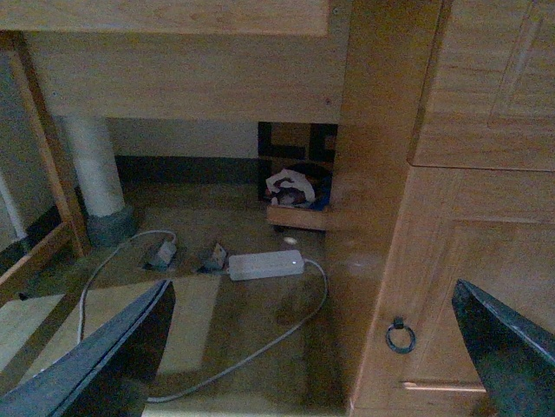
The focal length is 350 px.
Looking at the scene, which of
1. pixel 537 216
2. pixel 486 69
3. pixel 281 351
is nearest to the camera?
pixel 486 69

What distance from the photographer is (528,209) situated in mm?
391

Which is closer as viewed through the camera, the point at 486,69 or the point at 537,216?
the point at 486,69

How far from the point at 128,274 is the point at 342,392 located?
1.980ft

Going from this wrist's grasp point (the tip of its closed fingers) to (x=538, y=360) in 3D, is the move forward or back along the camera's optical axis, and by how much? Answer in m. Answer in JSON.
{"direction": "back", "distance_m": 0.028}

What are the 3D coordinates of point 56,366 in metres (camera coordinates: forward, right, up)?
(0.065, -0.042, -0.029)

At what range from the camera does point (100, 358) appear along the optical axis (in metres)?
0.07

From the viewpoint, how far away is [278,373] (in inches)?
28.17

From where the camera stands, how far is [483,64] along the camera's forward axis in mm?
311

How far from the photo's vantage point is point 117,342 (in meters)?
0.07

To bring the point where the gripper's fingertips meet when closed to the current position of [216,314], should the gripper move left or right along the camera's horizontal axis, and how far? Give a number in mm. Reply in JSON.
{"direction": "left", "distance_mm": 156}

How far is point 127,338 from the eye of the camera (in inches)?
2.98

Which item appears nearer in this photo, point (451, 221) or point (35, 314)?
point (451, 221)

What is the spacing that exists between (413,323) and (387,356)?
0.251ft

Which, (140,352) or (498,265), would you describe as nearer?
(140,352)

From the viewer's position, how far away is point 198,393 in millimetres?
681

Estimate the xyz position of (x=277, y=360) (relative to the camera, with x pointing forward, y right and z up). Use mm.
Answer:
(743, -2, -318)

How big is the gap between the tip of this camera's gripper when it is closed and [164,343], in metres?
0.05

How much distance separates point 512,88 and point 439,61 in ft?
0.26

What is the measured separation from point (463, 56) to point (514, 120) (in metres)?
0.09

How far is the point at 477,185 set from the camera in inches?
14.75

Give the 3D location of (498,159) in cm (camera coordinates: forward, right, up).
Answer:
(35.9, 23.1, 5.6)

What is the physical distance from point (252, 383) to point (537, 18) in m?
0.71

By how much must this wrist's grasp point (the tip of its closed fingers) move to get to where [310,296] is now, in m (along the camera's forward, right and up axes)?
(0.771, 0.073, -0.189)

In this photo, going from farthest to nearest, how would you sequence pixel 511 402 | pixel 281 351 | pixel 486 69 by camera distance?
pixel 281 351 → pixel 486 69 → pixel 511 402

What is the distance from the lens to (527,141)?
0.35 m

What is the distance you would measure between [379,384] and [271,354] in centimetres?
26.9
